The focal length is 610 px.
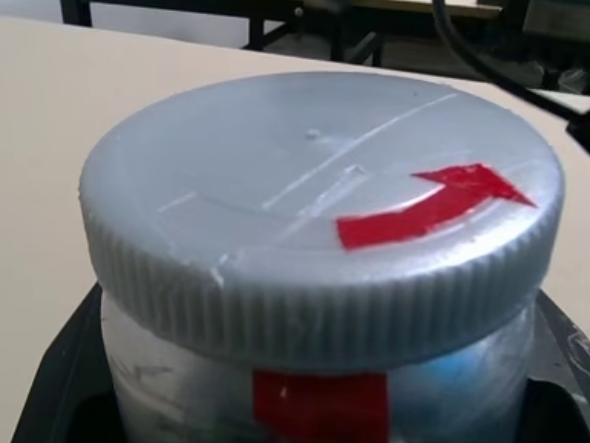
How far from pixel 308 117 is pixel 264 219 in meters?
0.027

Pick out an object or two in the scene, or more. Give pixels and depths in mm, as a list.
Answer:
- cap (302, 183): 71 mm

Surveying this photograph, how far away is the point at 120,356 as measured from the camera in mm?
76

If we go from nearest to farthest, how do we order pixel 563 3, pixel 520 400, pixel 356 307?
pixel 356 307 → pixel 520 400 → pixel 563 3

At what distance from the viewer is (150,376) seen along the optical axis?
0.234 ft

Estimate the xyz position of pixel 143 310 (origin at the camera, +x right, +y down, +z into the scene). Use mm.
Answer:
(-16, 10, 65)

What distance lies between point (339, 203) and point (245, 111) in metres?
0.028

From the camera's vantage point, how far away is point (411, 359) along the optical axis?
0.062m

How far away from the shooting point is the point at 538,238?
2.55 inches

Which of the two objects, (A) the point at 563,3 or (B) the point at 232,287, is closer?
(B) the point at 232,287

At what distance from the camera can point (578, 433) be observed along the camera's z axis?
74 millimetres

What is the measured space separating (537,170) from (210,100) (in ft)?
0.153

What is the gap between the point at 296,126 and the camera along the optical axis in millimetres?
84

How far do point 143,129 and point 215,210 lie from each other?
0.023 meters

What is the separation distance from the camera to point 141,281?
2.47 inches

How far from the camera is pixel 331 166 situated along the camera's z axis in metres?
0.074

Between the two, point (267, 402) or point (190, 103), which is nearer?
point (267, 402)

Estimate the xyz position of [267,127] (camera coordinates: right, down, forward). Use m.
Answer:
(-0.004, -0.013, 0.083)
